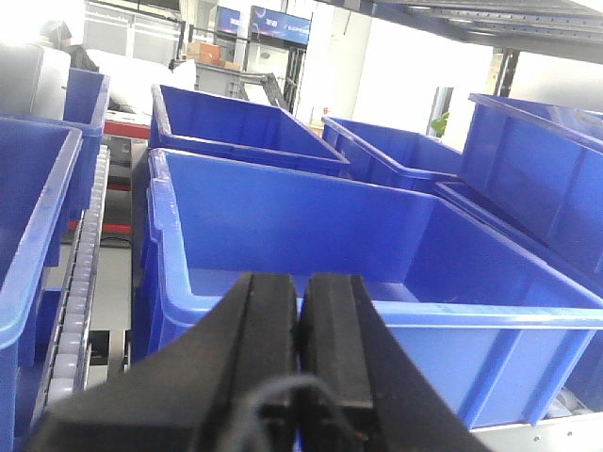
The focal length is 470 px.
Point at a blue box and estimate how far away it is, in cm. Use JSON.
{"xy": [200, 122], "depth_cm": 118.2}
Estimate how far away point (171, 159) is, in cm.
62.2
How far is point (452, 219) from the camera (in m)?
0.746
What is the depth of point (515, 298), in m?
0.621
